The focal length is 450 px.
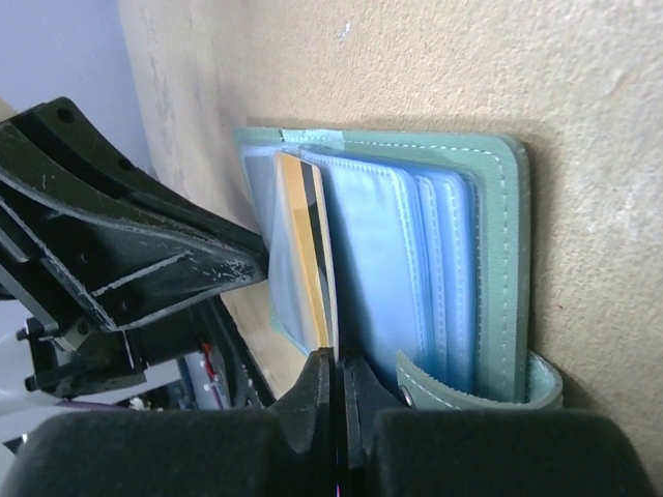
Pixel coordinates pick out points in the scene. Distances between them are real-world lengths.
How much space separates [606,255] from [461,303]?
30mm

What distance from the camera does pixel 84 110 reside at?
593 mm

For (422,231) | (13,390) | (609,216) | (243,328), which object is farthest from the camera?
(13,390)

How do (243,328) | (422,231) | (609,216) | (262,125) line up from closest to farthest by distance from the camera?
(609,216) < (422,231) < (262,125) < (243,328)

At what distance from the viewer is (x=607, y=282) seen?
6.8 cm

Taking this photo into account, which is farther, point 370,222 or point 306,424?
point 370,222

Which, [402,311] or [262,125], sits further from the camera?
[262,125]

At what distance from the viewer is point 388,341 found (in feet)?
0.391

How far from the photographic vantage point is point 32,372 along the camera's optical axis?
388 mm

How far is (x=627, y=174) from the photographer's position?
6.2cm

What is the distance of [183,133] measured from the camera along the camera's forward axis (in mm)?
361

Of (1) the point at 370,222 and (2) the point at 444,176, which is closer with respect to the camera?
(2) the point at 444,176

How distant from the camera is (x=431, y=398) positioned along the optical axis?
9.7 cm

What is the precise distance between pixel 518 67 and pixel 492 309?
0.044 m

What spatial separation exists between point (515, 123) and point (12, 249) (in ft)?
0.663

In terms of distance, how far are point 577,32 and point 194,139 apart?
30.0cm

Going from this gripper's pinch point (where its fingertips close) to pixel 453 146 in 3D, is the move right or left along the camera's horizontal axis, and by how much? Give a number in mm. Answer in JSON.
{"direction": "right", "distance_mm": 21}

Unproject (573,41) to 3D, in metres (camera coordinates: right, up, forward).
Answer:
(0.035, 0.030, 0.064)

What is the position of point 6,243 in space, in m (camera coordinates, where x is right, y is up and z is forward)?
(-0.135, 0.002, 0.190)

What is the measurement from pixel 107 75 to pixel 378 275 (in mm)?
599

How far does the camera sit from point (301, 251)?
15.9 centimetres

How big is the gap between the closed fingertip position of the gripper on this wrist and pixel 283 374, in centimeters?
13.5

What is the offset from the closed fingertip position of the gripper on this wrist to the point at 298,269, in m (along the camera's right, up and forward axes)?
(-0.014, 0.030, 0.023)

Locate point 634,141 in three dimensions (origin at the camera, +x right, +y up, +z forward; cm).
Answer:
(4.1, 1.5, 6.0)

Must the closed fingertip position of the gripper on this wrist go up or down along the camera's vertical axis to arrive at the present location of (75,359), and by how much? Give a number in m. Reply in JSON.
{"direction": "down", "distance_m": 0.060}

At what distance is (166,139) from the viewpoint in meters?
0.459

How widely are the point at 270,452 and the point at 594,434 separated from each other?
0.025m
